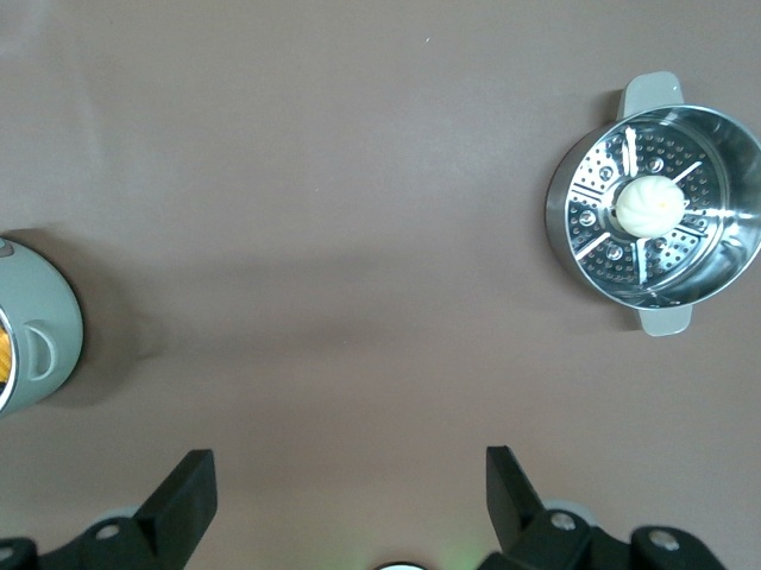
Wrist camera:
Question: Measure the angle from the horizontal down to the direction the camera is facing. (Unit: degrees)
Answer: 79

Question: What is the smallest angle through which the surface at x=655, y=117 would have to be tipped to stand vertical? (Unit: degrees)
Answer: 10

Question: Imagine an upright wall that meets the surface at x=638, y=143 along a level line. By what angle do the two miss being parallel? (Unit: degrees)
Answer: 86

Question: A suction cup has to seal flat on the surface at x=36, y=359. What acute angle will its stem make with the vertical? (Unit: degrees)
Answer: 71

